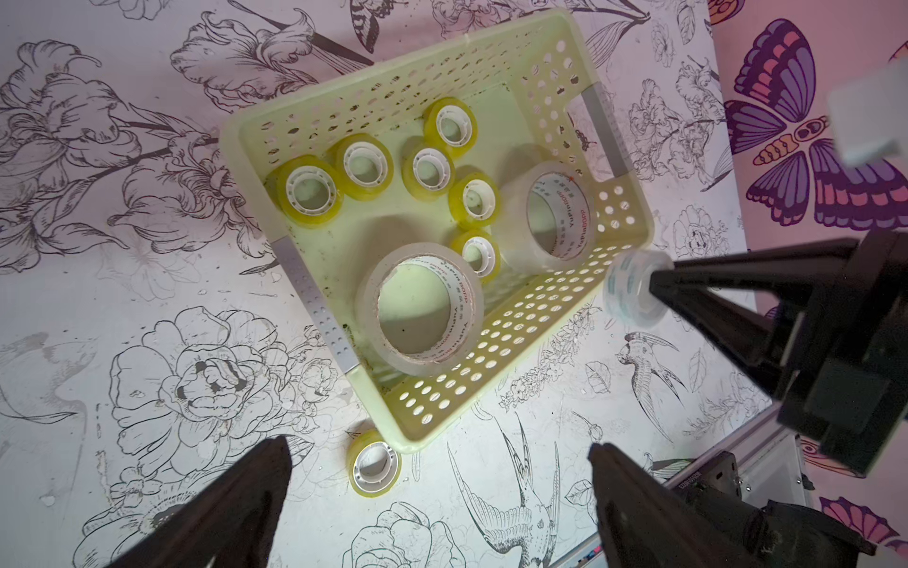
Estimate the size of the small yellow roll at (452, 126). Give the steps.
Actual span: about 5.2 cm
Opposite edges: (426, 109), (475, 141)
Span in the image = sqrt((475 - 426)^2 + (141 - 109)^2) = 59 px
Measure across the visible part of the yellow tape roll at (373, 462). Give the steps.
Actual span: about 4.6 cm
Opposite edges: (351, 444), (390, 488)
Span in the image = sqrt((390 - 351)^2 + (488 - 444)^2) = 59 px
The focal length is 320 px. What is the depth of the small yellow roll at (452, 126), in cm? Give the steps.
Depth = focal length * actual span / span in the image = 320 * 5.2 / 59 = 28.2 cm
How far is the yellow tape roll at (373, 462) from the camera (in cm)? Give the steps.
Depth = focal length * actual span / span in the image = 320 * 4.6 / 59 = 24.9 cm
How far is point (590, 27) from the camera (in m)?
0.396
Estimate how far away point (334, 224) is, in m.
0.261
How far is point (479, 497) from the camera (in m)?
0.301
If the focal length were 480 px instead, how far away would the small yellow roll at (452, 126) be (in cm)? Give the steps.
Depth = focal length * actual span / span in the image = 480 * 5.2 / 59 = 42.3 cm
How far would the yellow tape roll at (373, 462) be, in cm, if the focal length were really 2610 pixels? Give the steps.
Depth = focal length * actual span / span in the image = 2610 * 4.6 / 59 = 203.5 cm
